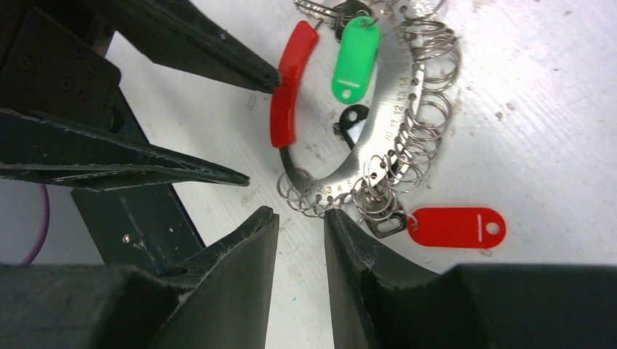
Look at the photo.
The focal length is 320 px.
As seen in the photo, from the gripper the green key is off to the right.
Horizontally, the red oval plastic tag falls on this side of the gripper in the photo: right
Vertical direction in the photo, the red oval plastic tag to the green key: up.
